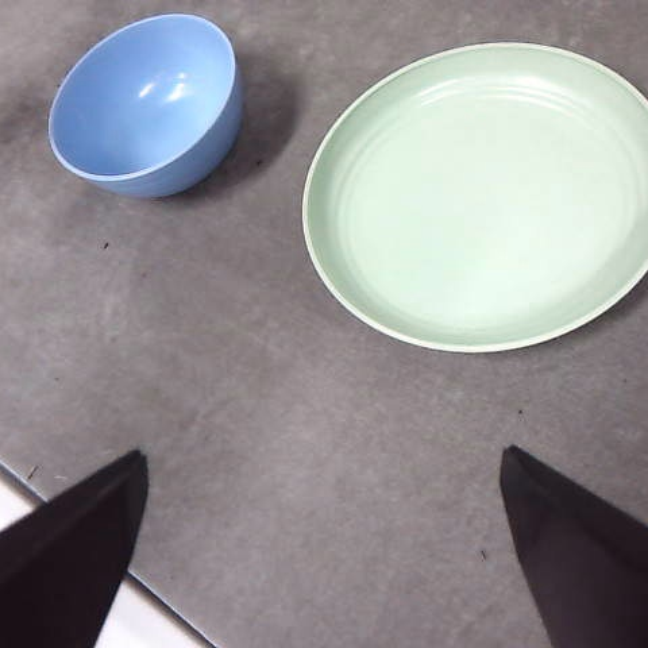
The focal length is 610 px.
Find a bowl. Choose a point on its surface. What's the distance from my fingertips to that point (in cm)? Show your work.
Where the fingertips would meet: pixel (328, 468), depth ≈ 12.3 cm
Bowl: pixel (146, 108), depth ≈ 45.4 cm
Ahead = object depth - fingertip depth = 45.4 - 12.3 = 33.1 cm
Right of the fingertips ≈ -13.3 cm
Down from the fingertips ≈ -18.9 cm
Total distance = √(ahead² + right² + down²) = √(33.1² + (-13.3)² + (-18.9)²) = 40.4 cm
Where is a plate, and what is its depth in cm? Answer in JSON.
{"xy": [492, 192], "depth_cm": 35.5}
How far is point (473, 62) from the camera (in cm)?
37.7
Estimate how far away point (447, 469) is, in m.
0.306
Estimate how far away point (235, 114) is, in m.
0.396
